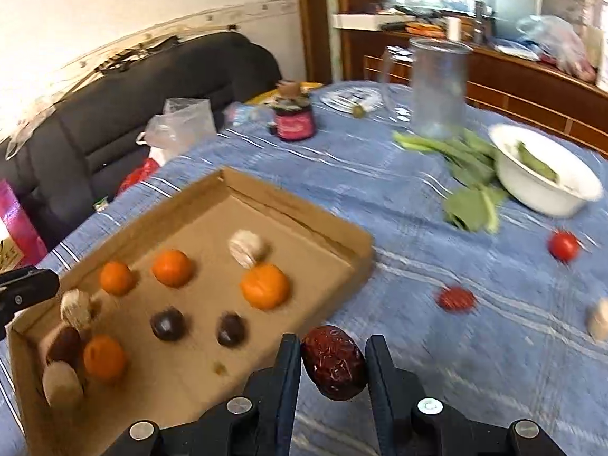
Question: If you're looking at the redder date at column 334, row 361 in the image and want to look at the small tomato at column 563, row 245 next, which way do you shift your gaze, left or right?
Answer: Right.

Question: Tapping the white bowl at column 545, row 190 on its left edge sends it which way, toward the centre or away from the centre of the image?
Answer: Away from the centre.

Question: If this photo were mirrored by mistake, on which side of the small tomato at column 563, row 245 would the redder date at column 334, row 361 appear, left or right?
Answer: Right.

